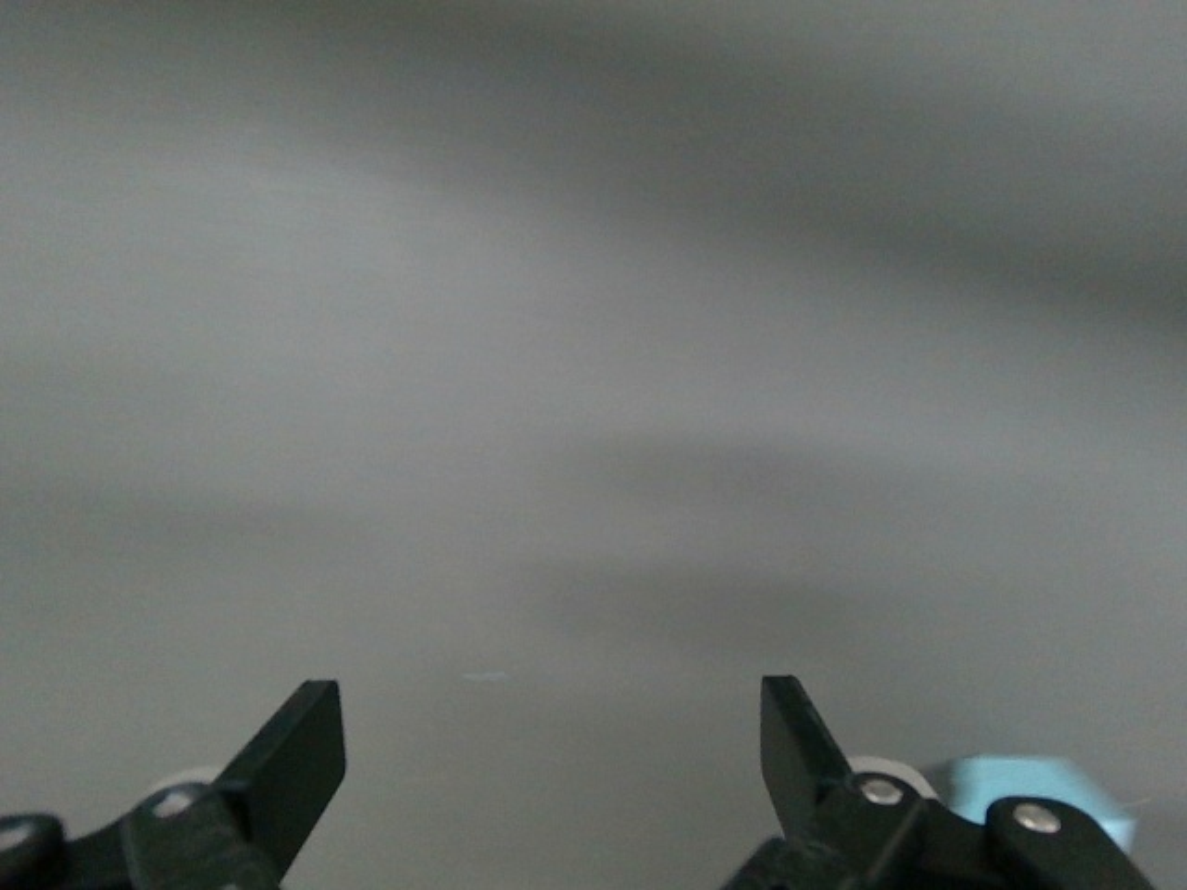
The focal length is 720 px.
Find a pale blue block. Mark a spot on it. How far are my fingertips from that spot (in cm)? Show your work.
Where the fingertips would meet: at (554, 724), depth ~ 16.4 cm
Pale blue block: at (983, 779), depth ~ 44.8 cm
Ahead = object depth - fingertip depth = 44.8 - 16.4 = 28.4 cm
Right of the fingertips ~ 25.2 cm
Down from the fingertips ~ 14.4 cm
Total distance = sqrt(ahead**2 + right**2 + down**2) = sqrt(28.4**2 + 25.2**2 + 14.4**2) = 40.6 cm
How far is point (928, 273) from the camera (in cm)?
38.8
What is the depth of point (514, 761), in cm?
43.6
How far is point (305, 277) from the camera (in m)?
0.38
